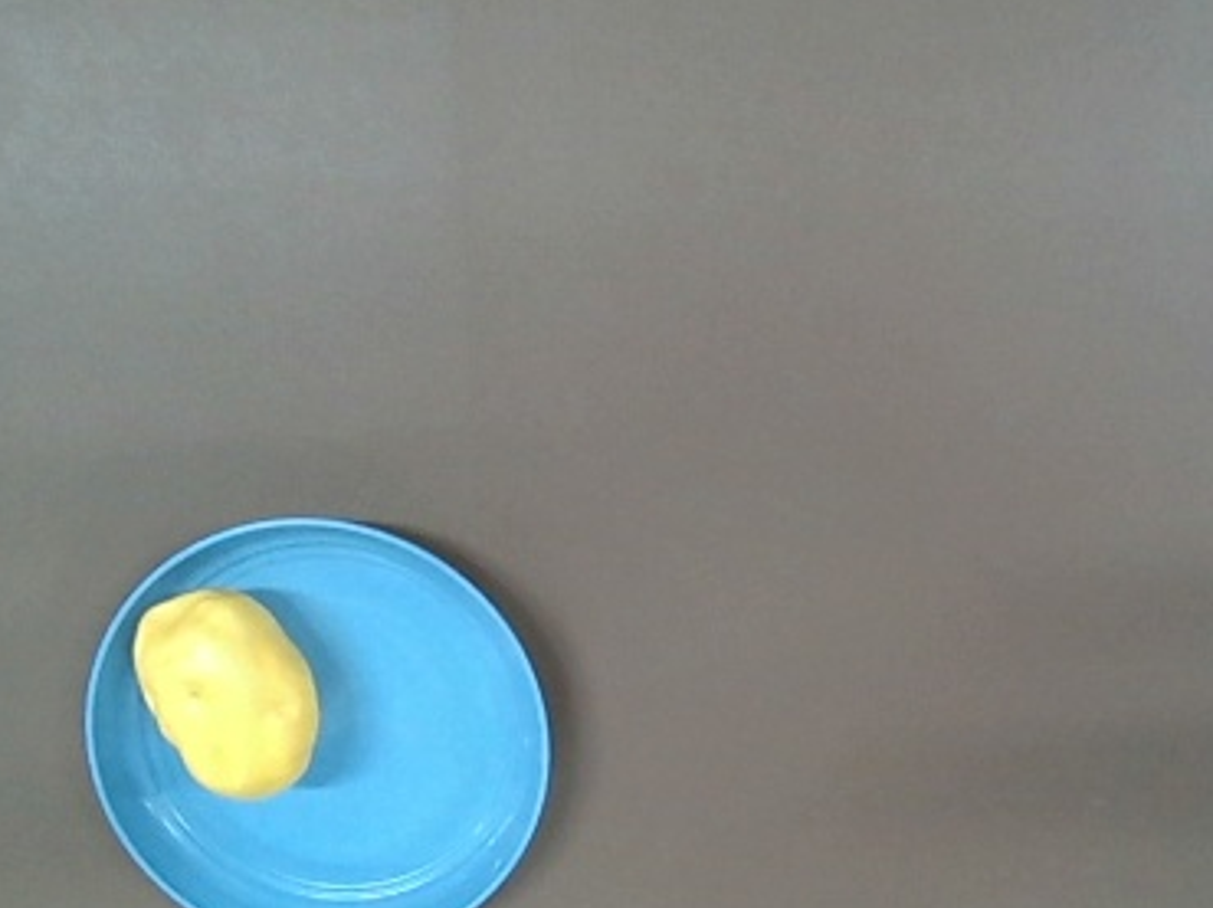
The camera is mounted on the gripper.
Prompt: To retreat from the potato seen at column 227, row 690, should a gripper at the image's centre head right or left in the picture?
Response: Right

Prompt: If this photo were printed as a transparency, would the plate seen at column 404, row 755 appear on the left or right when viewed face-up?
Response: Left

